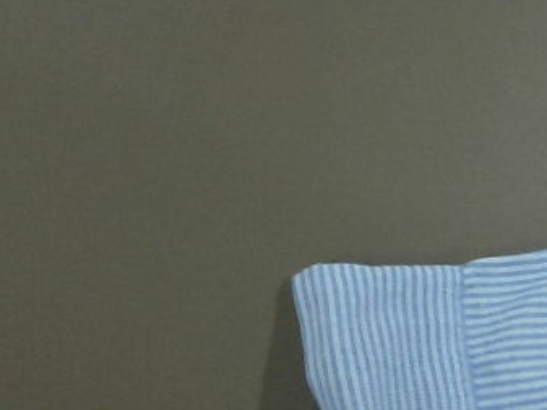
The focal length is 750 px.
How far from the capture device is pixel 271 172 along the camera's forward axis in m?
0.188

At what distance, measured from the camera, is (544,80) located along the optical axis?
0.208 meters

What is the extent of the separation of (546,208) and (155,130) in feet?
0.341

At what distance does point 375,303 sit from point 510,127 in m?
0.067

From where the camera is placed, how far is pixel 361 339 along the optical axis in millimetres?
171

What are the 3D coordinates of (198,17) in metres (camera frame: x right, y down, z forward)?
(-0.019, -0.048, 0.197)

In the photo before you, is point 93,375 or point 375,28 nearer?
point 93,375

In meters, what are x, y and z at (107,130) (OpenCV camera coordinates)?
(-0.039, -0.018, 0.185)

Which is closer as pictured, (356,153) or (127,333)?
(127,333)

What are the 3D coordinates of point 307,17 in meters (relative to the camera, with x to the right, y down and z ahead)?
(0.009, -0.050, 0.202)

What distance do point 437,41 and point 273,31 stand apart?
0.046m

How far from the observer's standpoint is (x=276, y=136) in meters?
0.191

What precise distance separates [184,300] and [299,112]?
2.19 inches

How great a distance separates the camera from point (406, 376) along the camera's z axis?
169mm

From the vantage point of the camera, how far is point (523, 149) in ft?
0.660

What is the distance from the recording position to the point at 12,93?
0.184 m

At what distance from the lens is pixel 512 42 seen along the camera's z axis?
0.689 feet

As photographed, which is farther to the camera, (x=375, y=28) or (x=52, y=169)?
(x=375, y=28)

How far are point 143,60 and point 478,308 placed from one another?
102mm

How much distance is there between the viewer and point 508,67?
20.7 centimetres

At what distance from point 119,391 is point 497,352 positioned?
0.087 metres
